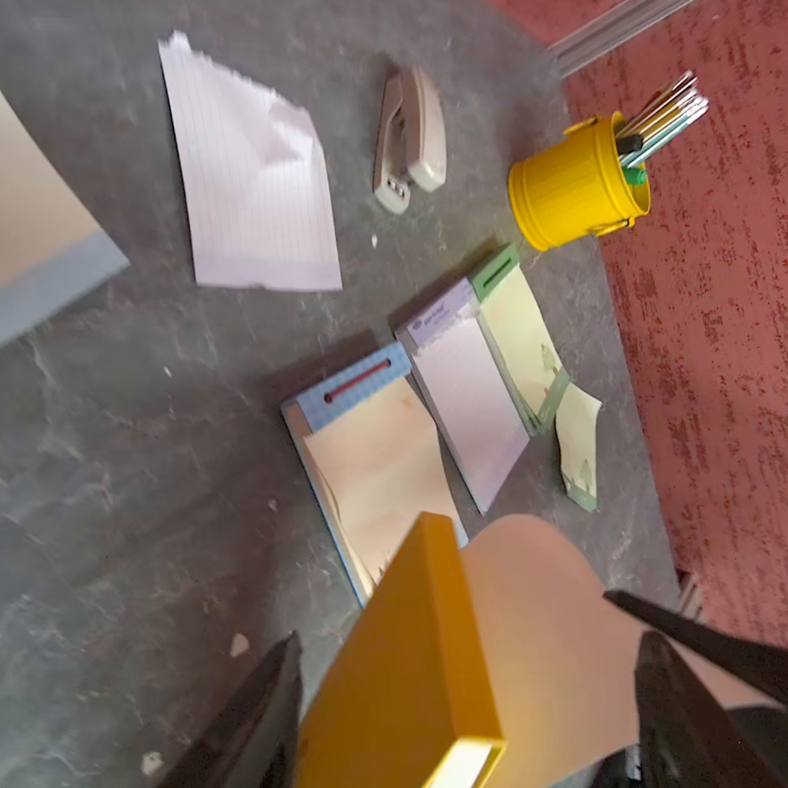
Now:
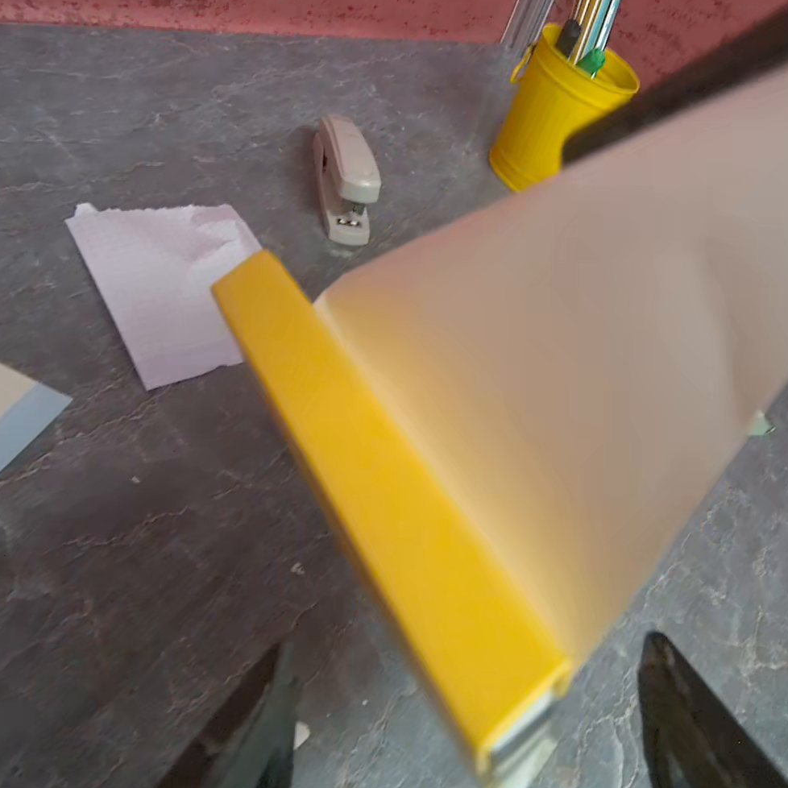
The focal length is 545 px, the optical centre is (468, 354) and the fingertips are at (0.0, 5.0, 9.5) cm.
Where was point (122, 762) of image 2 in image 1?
[107, 630]
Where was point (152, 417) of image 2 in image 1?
[194, 313]
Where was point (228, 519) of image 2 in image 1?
[232, 440]
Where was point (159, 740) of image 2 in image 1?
[138, 618]
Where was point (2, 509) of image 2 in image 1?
[47, 354]
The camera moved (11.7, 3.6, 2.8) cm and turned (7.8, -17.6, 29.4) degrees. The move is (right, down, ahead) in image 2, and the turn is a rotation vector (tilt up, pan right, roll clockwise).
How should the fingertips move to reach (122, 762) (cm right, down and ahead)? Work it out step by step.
In image 1: (107, 630)
Lens distortion: small
Corrected for the turn = (107, 630) rotated by (-7.8, 17.6, -29.4) degrees = (472, 797)
Parallax in x = 472 - 122 = 350 px
Pixels from centre = 472 - 468 = 4 px
Depth = (focal length * move right - pixels from centre * move ahead) / parallax = (545 * 11.7 - 4 * 2.8) / 350 = (6376.5 - 11.2) / 350 = 6365.3 / 350 = 18.2 cm
Right of the camera: about -11.6 cm
Down from the camera: about 12.8 cm
From the fingertips = (right, down, depth) - fingertips = (-11.6, 12.8, 18.2) - (0.0, 5.0, 9.5) = (-11.6, 7.8, 8.7) cm
Between the fingers? no
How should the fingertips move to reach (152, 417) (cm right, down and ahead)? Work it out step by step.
In image 1: (194, 313)
Lens distortion: small
Corrected for the turn = (194, 313) rotated by (-7.8, 17.6, -29.4) degrees = (404, 474)
Parallax in x = 404 - 152 = 252 px
Pixels from centre = 404 - 468 = -64 px
Depth = (focal length * move right - pixels from centre * move ahead) / parallax = (545 * 11.7 - (-64) * 2.8) / 252 = (6376.5 - (-179.2)) / 252 = 6555.7 / 252 = 26.0 cm
Right of the camera: about -15.1 cm
Down from the camera: about 2.8 cm
From the fingertips = (right, down, depth) - fingertips = (-15.1, 2.8, 26.0) - (0.0, 5.0, 9.5) = (-15.1, -2.2, 16.5) cm
Between the fingers? no
